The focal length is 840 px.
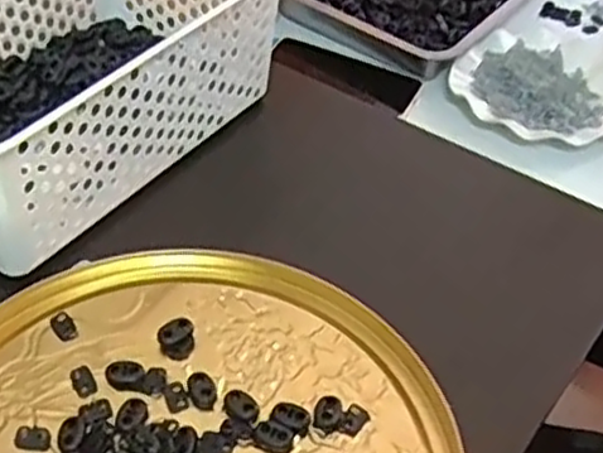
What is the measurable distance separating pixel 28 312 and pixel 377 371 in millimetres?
212

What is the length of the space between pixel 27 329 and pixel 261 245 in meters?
0.278

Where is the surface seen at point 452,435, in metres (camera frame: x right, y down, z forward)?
(0.082, 0.114, 0.449)

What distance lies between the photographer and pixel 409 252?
0.688 meters

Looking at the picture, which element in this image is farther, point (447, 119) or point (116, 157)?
point (447, 119)

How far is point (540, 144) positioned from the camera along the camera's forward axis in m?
0.828

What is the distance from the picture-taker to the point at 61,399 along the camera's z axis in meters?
0.457

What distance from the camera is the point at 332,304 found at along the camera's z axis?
1.682ft

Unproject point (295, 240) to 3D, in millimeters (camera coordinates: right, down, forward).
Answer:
(-5, 13, 723)

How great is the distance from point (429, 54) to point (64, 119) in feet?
1.559

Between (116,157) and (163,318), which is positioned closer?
(163,318)

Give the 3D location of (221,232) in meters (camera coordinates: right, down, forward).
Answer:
(-0.071, 0.007, 0.739)

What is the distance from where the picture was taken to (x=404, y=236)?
2.246 feet

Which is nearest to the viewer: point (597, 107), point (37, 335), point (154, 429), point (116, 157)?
point (154, 429)

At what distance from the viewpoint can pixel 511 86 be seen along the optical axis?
874mm

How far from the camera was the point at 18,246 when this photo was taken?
50.6 cm

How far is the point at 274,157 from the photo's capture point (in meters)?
0.698

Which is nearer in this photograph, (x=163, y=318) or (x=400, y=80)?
(x=163, y=318)

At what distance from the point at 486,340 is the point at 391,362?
0.221 meters

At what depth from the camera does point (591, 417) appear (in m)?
1.471

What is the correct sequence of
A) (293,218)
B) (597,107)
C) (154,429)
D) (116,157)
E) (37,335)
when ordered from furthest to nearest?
(597,107) → (293,218) → (116,157) → (37,335) → (154,429)

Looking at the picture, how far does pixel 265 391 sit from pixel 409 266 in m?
0.258

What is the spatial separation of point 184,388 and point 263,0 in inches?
11.44
